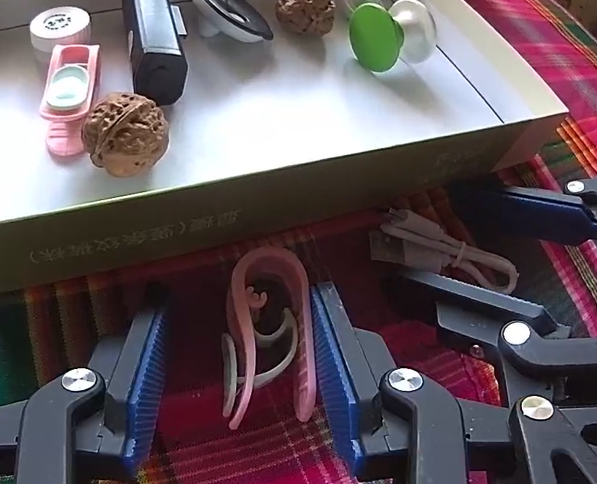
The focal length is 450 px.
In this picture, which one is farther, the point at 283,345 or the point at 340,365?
the point at 283,345

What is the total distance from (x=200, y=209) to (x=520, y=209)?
0.113 metres

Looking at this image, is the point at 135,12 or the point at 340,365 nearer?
the point at 340,365

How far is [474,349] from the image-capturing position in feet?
0.383

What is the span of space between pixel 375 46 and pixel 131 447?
0.618 feet

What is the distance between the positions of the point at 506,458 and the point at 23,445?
0.280 ft

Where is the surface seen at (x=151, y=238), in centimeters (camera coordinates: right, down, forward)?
(-4.0, 0.0, 11.7)

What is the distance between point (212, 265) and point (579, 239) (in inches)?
5.02

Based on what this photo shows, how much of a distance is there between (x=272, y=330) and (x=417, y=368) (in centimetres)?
4.8

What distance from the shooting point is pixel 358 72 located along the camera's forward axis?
0.664 ft

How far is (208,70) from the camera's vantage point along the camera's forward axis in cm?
17.9

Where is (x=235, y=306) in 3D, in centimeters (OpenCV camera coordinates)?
(-1.6, 1.7, 11.7)

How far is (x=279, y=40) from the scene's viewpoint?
20.2cm

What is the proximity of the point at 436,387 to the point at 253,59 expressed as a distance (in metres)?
0.161

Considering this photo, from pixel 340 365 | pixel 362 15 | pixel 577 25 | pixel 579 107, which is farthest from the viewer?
pixel 577 25

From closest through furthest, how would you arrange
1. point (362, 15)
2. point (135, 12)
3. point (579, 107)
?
point (135, 12), point (362, 15), point (579, 107)

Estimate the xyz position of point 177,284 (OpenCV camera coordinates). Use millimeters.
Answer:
(-36, 13, 131)

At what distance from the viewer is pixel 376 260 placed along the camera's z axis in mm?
151

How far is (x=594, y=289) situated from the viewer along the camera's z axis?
17.2 cm

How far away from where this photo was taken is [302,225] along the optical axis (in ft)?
0.492

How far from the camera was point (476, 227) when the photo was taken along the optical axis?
171mm

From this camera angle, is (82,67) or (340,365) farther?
(82,67)

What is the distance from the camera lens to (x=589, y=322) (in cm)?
16.3
